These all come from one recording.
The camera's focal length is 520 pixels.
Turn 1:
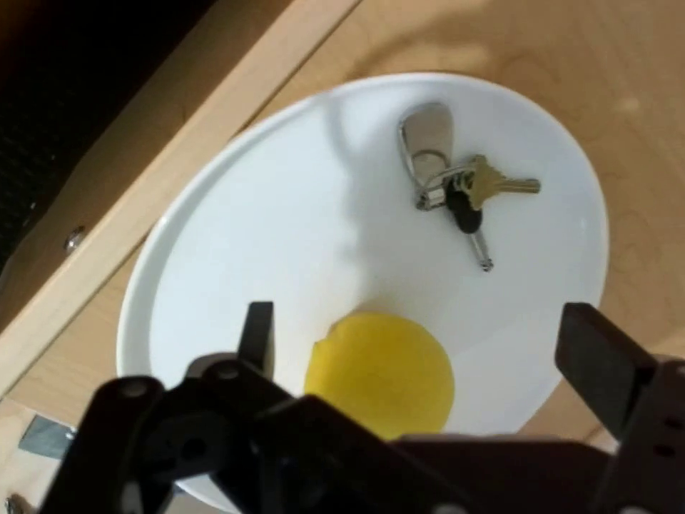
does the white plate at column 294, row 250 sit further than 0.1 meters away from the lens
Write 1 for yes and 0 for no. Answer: 1
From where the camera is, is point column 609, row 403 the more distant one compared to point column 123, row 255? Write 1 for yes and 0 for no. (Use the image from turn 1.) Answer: 0
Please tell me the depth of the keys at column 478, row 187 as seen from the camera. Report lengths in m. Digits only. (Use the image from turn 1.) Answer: 0.250
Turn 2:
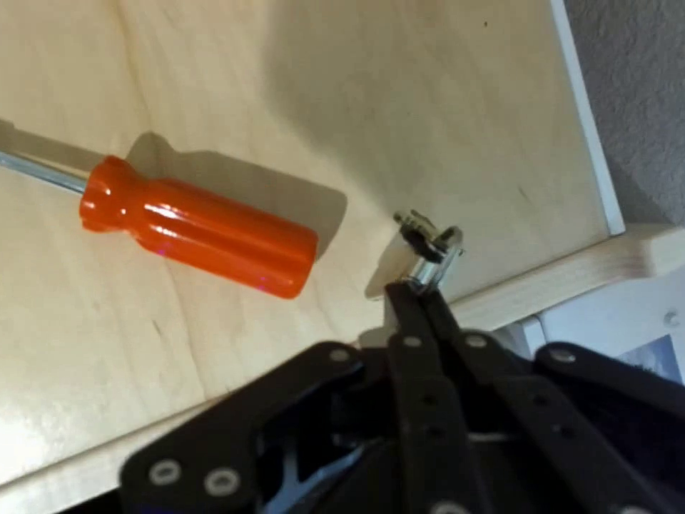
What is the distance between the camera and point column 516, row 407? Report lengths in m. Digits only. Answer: 0.097
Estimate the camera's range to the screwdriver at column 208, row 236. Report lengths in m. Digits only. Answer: 0.188
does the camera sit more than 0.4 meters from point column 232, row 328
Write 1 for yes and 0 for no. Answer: 0
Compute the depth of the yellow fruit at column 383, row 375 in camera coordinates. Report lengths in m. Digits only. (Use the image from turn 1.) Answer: 0.227
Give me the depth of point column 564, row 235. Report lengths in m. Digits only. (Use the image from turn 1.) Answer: 0.290
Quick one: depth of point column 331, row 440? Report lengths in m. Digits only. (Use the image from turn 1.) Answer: 0.086
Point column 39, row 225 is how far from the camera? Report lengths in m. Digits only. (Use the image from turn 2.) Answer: 0.201
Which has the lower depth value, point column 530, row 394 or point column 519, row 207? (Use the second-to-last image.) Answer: point column 519, row 207
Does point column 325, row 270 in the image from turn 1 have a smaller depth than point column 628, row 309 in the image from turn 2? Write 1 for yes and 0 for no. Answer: 1
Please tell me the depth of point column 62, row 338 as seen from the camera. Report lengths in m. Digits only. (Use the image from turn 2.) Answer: 0.208
